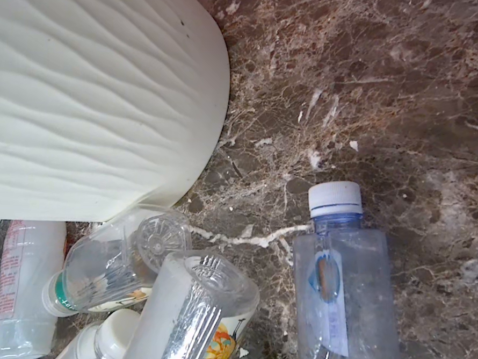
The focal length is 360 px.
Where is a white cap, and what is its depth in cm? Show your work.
Pixel: (334, 195)
Endpoints: (308, 200), (360, 196)
Size in the image = sqrt((360 - 308)**2 + (200 - 196)**2) = 52 px
Real size ~ 3.1 cm
Depth = focal length * real size / size in the image = 360 * 3.1 / 52 = 21.5 cm
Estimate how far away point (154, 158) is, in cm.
26.8
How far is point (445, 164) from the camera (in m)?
0.226
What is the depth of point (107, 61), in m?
0.210
